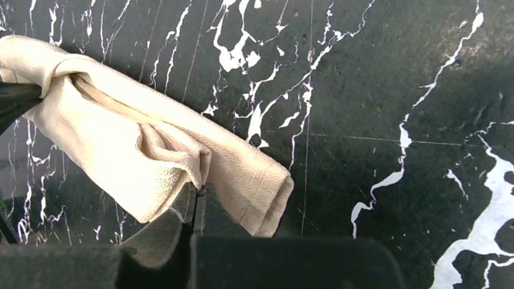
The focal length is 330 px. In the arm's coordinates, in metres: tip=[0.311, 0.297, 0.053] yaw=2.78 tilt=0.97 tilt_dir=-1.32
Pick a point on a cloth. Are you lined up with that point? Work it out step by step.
Cloth: at (144, 144)
Spot straight below the gripper: (236, 178)
Gap right in the picture ≈ -0.057 m
Gap up in the picture ≈ 0.015 m
Picture right, in the arm's axes = (cos(yaw), sin(yaw)) = (cos(2.78), sin(2.78)) = (-0.935, 0.354)
Picture up, in the arm's axes = (-sin(yaw), cos(yaw)) = (-0.354, -0.935)
Move = gap right × picture right + gap up × picture up = -0.057 × (-0.935, 0.354) + 0.015 × (-0.354, -0.935) = (0.048, -0.034) m
Target = tip + move = (0.311, 0.297) + (0.048, -0.034) = (0.359, 0.263) m
Distance to move = √(0.048² + (-0.034)²) = 0.059 m
Lined up (within 0.02 m)? 0.059 ≥ 0.02, so no
